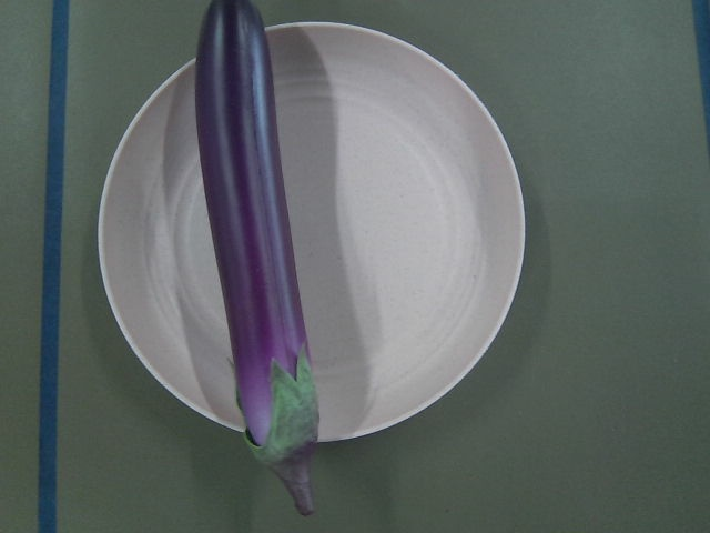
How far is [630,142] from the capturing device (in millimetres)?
315

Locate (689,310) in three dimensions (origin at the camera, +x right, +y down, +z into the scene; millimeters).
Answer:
(197, 24, 304)

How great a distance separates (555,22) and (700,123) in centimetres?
10.9

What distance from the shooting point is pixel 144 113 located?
279mm

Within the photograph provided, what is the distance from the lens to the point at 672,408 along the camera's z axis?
11.70 inches

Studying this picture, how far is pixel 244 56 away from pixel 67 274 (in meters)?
0.162

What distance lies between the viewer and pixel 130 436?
0.945 feet

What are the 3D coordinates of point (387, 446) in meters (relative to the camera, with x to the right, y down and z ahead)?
(0.018, 0.100, 0.291)

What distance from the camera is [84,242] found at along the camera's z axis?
30.0 cm

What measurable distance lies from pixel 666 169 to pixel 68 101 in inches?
14.32

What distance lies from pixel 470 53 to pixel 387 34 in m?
0.053

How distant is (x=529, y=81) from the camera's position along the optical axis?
12.51 inches

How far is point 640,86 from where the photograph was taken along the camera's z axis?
0.319 meters

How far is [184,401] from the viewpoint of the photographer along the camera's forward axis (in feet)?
0.862

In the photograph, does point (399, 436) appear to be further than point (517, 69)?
No

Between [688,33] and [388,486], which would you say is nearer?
[388,486]

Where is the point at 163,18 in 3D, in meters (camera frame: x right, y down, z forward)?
(-0.118, -0.154, 0.317)

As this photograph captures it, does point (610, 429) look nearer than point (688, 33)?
Yes

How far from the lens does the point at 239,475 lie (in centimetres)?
28.7

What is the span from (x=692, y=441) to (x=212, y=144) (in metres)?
0.310

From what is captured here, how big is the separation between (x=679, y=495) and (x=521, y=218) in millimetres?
182
